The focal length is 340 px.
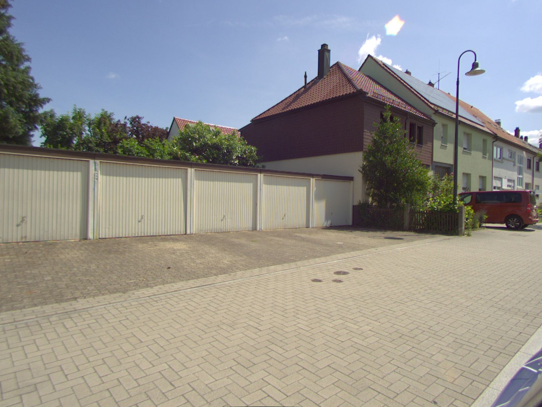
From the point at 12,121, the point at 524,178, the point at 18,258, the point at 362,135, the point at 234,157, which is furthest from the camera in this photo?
the point at 524,178

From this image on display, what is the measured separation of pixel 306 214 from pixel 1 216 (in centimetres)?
1065

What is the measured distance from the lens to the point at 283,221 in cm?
1408

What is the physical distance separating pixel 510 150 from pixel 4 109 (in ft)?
123

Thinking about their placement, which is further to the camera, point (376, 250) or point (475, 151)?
point (475, 151)

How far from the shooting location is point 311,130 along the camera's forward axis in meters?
19.2

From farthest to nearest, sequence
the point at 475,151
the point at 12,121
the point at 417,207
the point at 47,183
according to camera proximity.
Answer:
the point at 475,151, the point at 417,207, the point at 12,121, the point at 47,183

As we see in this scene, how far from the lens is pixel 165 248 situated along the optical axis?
8.27 metres

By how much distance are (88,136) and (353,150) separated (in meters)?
26.4

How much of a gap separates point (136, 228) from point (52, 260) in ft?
12.2

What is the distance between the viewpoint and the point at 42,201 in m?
8.59

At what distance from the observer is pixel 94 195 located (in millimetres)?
9357

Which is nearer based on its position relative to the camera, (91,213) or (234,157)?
(91,213)

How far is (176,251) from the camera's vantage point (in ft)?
26.0

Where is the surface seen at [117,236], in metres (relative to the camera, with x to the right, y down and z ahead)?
(-4.51, 0.93, 9.79)

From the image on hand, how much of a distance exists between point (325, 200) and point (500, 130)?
24448mm

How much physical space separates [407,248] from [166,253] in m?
6.37

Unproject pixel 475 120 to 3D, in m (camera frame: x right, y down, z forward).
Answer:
(15.79, -6.15, 26.37)

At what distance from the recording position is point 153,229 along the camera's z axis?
10.5 meters

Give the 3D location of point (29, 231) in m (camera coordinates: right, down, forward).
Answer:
(-6.16, 0.69, 8.45)

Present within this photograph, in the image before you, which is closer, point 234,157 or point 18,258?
point 18,258

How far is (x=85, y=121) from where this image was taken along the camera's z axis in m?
34.6

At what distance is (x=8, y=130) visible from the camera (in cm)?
1193
